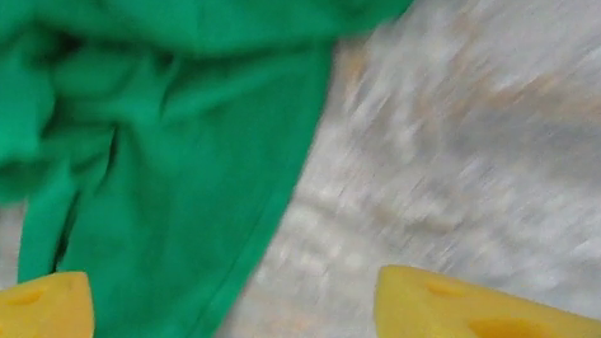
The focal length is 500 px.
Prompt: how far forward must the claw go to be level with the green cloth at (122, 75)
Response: 15.2 cm

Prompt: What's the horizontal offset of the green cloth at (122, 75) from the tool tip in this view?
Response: Left 5.1 cm

